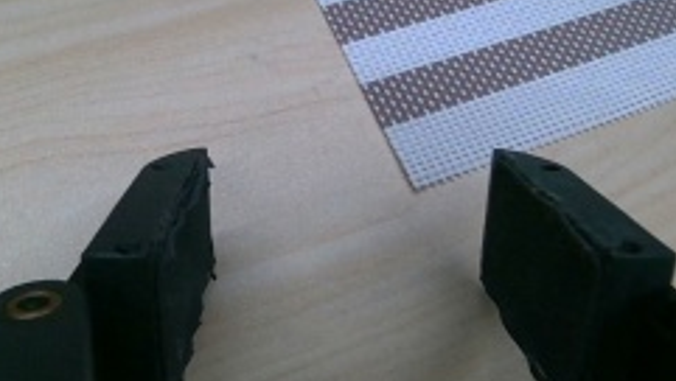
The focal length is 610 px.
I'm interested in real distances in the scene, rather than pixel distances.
Measured point to point, point (211, 334) and point (130, 107) are 50 millimeters apart.
From the lens, point (453, 250) is about 116 millimeters away.
The distance of point (652, 63) from point (453, 250) is about 67 millimeters.
Of point (130, 107) and point (68, 317), the camera is farther from point (130, 107).
The segment joining point (65, 259) and point (472, 74) has a length of 91 millimeters.
